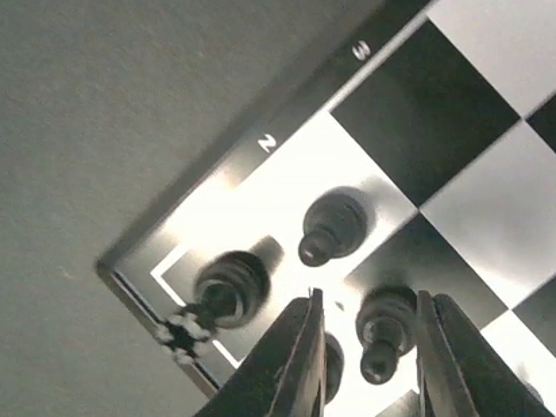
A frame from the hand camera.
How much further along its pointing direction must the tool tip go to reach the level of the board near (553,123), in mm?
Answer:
35 millimeters
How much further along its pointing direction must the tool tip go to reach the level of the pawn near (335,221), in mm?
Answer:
26 millimeters
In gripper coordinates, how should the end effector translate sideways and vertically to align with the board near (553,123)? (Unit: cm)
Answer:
Right: 4.0 centimeters and up: 2.4 centimeters
